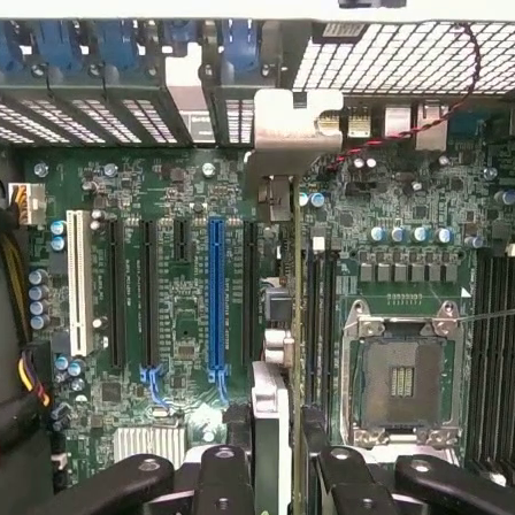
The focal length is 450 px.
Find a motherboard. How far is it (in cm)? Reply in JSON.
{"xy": [163, 284], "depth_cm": 27.8}
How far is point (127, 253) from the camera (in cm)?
27.6
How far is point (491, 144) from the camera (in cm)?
27.0
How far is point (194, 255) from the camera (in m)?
0.28
